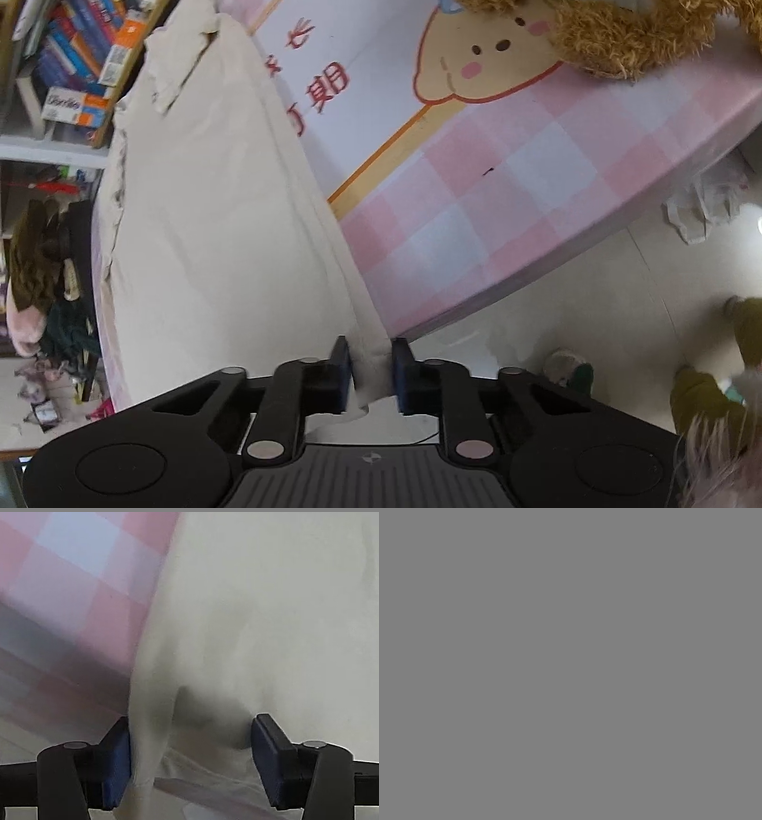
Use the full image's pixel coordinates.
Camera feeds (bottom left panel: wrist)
- What's the range from the camera to the point at (221, 612)?
- 16.6 centimeters
- Need depth of the point at (235, 785) from the camera.
- 15.8 centimeters
- What distance separates the point at (180, 692) from the camera?
- 14.3 centimeters
- Need depth of the point at (287, 702) from the camera.
- 17.3 centimeters
- what is distance of the point at (312, 618) to the camera
- 21.0 centimeters
- Need depth of the point at (242, 671) from the camera.
- 16.0 centimeters
- How far is the point at (43, 718) from where the picture was taken?
- 18.0 centimeters
